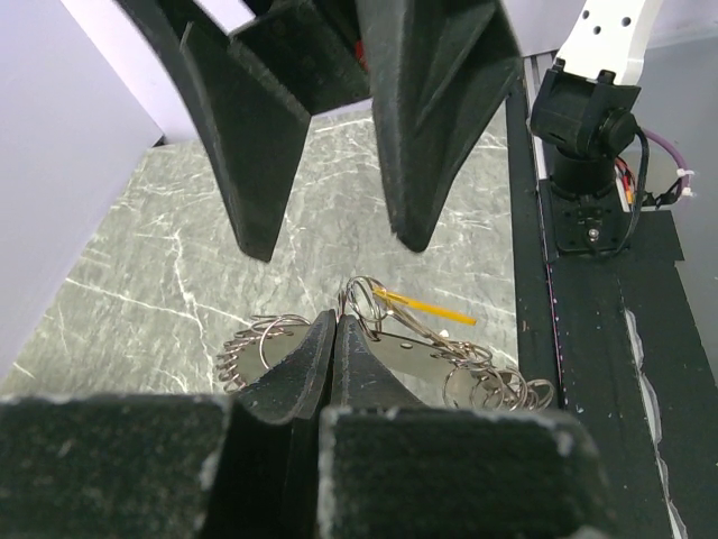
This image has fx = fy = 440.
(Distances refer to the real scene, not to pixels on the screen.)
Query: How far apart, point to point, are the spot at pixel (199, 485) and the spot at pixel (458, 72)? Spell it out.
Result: fourteen centimetres
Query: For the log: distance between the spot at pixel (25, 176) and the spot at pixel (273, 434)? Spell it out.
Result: eighty-two centimetres
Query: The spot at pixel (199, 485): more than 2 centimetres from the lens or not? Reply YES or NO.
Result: YES
